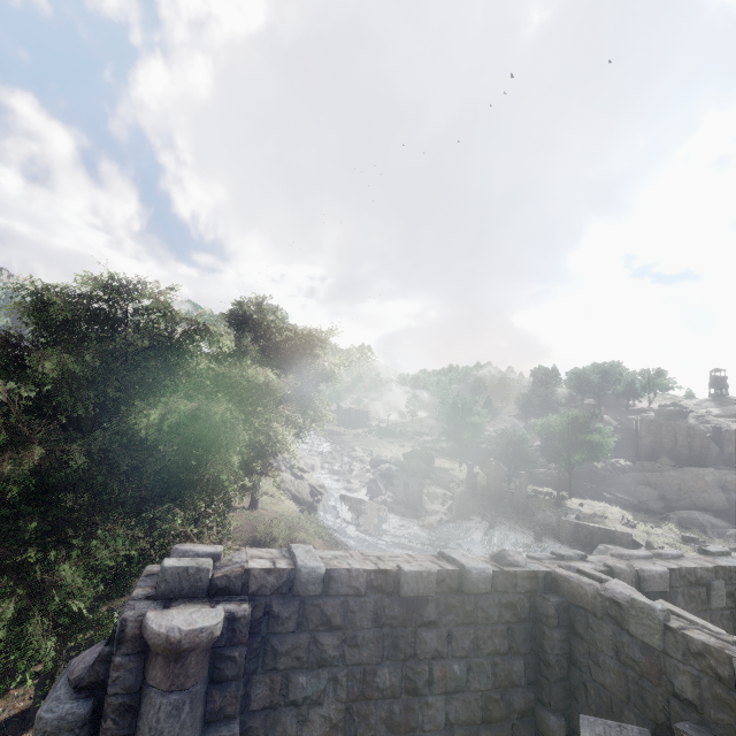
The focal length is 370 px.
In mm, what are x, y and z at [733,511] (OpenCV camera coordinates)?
(47873, 18772, 48250)

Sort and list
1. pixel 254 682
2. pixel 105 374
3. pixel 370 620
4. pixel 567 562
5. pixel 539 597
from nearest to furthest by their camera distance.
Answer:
pixel 254 682
pixel 370 620
pixel 539 597
pixel 567 562
pixel 105 374

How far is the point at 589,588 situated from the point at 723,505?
208 feet

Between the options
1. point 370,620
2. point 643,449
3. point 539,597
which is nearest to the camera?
point 370,620

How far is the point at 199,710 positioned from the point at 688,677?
5.29m

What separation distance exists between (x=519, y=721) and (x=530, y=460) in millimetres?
54642

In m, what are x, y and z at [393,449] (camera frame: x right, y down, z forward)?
(5.45, 17.09, 77.56)

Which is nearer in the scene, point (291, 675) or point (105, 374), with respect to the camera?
point (291, 675)

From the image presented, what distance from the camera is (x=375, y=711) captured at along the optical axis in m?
4.73

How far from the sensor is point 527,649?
554 centimetres

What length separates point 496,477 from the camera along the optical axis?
47094 mm

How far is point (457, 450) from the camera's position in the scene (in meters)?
79.8

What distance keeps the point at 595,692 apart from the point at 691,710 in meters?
1.28

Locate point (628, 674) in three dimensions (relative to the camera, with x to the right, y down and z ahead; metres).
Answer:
(3.30, 3.88, 4.66)

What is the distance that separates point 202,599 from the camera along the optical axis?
4.20 meters

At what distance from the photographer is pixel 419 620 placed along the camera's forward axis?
508 centimetres

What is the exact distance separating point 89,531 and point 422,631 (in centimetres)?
567

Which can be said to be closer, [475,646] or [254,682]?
[254,682]

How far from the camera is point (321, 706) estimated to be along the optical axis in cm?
454

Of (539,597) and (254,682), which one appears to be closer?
(254,682)

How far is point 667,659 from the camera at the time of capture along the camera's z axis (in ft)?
14.1

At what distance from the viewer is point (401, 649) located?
495cm

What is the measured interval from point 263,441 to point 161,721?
9.29 metres
